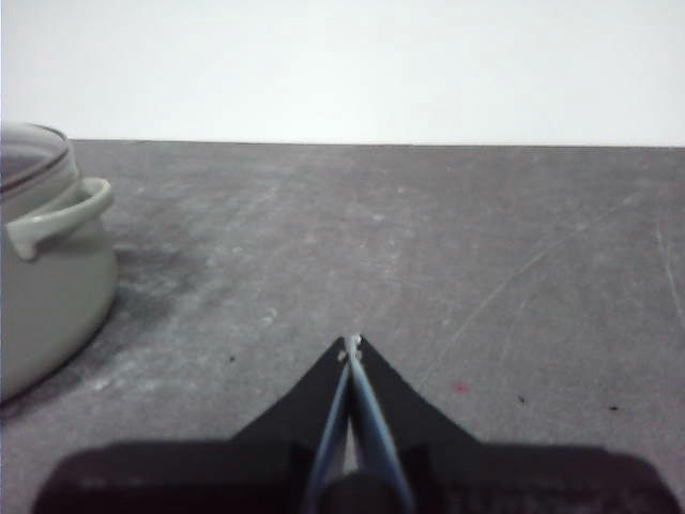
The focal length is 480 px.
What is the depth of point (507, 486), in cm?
5.2
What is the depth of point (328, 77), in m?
0.746
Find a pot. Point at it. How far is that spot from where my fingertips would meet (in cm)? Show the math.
Where the fingertips would meet: at (350, 348), depth ≈ 13.4 cm
Pot: at (48, 278), depth ≈ 30.2 cm
Forward = object depth - fingertip depth = 30.2 - 13.4 = 16.8 cm
Right of the fingertips ≈ -18.8 cm
Down from the fingertips ≈ -1.1 cm
Straight-line distance = √(forward² + right² + down²) = √(16.8² + (-18.8)² + (-1.1)²) = 25.2 cm
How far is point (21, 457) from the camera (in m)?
0.279
